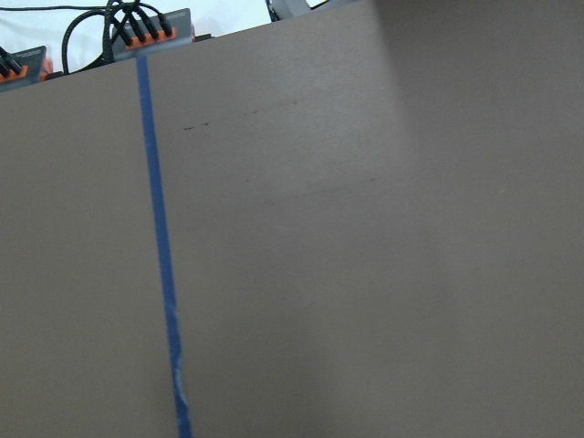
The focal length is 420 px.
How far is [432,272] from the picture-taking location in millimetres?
320

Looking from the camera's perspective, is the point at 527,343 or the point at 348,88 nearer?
the point at 527,343

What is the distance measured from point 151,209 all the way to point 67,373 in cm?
14.3

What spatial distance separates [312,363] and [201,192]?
0.162 metres

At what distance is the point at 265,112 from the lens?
0.358 metres

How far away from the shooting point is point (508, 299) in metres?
0.311

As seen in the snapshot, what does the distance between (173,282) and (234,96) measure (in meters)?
0.164

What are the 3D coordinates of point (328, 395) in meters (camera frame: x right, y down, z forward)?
(0.025, 0.130, 0.309)

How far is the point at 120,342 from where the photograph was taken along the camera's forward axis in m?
0.331

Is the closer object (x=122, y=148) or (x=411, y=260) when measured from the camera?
(x=411, y=260)

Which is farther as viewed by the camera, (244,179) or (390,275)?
(244,179)

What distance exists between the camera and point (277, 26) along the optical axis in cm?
37.3

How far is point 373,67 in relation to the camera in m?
0.357

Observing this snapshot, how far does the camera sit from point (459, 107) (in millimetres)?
343

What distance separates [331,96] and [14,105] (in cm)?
28.7

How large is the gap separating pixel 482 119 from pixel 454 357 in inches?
7.33

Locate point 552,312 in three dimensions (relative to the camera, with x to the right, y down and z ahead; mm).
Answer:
(189, 69, 307)

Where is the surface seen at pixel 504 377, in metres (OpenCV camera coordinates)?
(0.151, 0.114, 0.301)

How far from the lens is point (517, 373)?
0.987ft

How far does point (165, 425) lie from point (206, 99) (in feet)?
0.863

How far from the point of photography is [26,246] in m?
0.353
